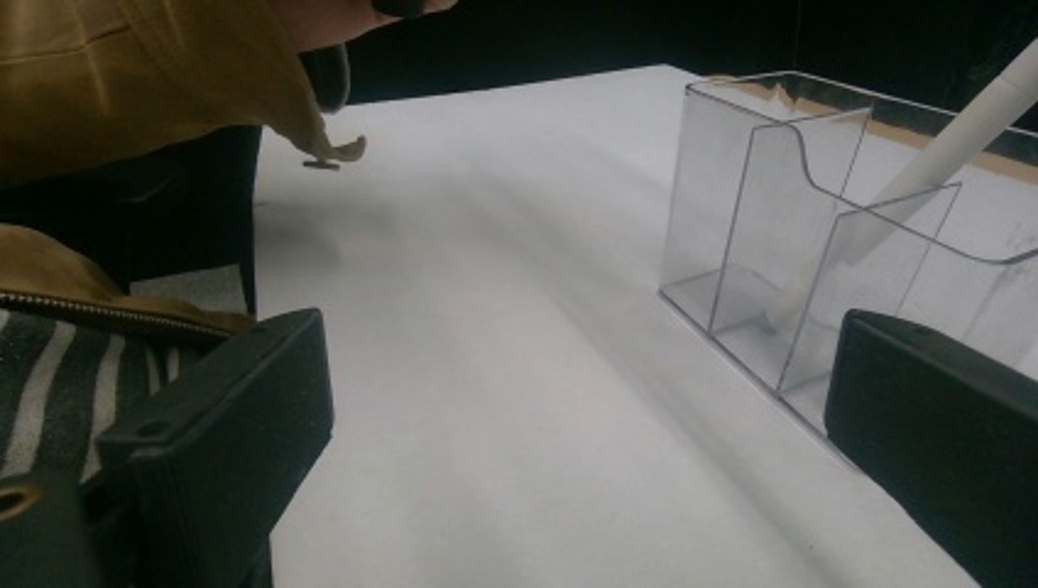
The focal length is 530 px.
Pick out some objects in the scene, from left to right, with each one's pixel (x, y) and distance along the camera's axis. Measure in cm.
brown jacket: [84, 84], 24.9 cm
clear plastic organizer: [774, 231], 18.7 cm
white marker: [1012, 91], 16.3 cm

